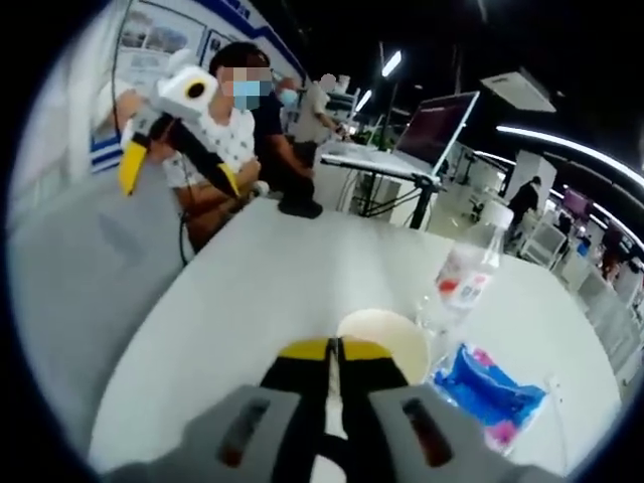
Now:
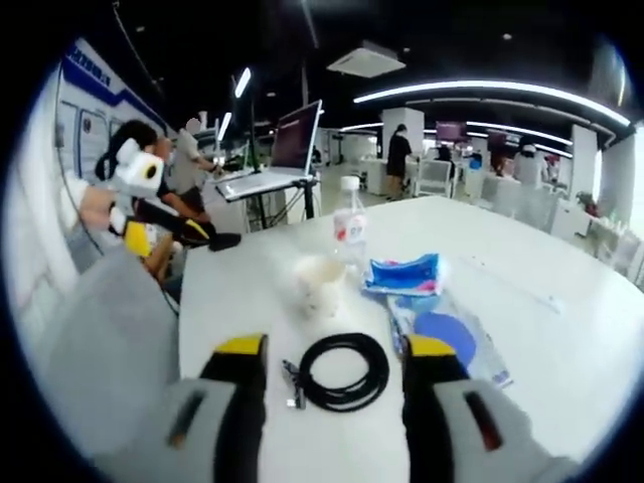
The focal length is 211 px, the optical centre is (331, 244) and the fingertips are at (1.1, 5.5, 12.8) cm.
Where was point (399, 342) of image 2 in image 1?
out of view
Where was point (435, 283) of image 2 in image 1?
[514, 433]
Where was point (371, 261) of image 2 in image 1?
[462, 346]
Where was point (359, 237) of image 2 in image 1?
[469, 304]
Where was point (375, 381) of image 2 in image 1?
out of view
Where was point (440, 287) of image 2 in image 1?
[514, 443]
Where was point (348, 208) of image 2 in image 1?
[475, 251]
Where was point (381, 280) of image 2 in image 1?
[457, 382]
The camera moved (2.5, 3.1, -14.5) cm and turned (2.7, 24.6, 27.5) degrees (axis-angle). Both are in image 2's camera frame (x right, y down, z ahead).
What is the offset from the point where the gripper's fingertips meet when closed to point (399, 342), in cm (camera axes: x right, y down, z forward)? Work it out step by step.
In image 1: out of view, so can't triangulate
Depth by eye ≈ 24.0 cm
Right of the camera ≈ 8.8 cm
Down from the camera ≈ 12.6 cm
From the fingertips = (right, down, depth) - fingertips = (8.8, 12.6, 24.0) - (1.1, 5.5, 12.8) = (7.7, 7.1, 11.2) cm
If I closed now, would that point be between the fingertips? no
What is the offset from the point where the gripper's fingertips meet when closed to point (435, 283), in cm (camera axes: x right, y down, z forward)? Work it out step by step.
In image 1: (514, 433)
Lens distortion: too large to triangulate
Depth by eye ≈ 28.7 cm
Right of the camera ≈ 15.6 cm
Down from the camera ≈ 5.8 cm
From the fingertips = (right, down, depth) - fingertips = (15.6, 5.8, 28.7) - (1.1, 5.5, 12.8) = (14.5, 0.3, 15.9) cm
If I closed now, would that point be between the fingertips? no
